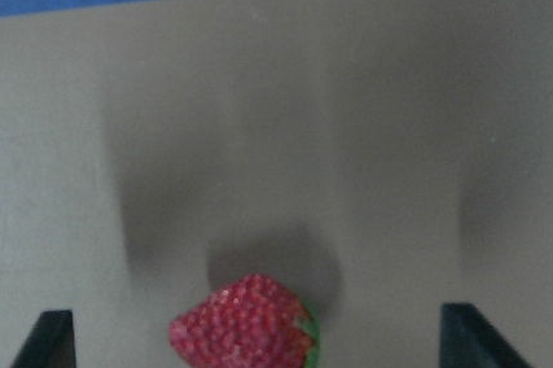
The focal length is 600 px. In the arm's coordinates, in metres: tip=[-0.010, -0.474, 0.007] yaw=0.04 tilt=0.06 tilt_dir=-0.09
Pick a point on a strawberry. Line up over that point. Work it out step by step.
Strawberry: at (245, 356)
Where the gripper would land: (253, 321)
Gap right in the image: about -0.003 m
Gap up in the image: about -0.004 m
Image right, in the arm's axes = (cos(yaw), sin(yaw)) = (cos(0.04), sin(0.04)) = (0.999, 0.040)
Image up, in the arm's axes = (-sin(yaw), cos(yaw)) = (-0.040, 0.999)
Move = gap right * image right + gap up * image up = -0.003 * (0.999, 0.040) + (-0.004) * (-0.040, 0.999) = (-0.003, -0.004) m
Target = tip + move = (-0.010, -0.474) + (-0.003, -0.004) = (-0.013, -0.478) m
Distance to move = sqrt((-0.003)^2 + (-0.004)^2) = 0.005 m
Lined up before moving (within 0.02 m)? 0.005 < 0.02, so yes
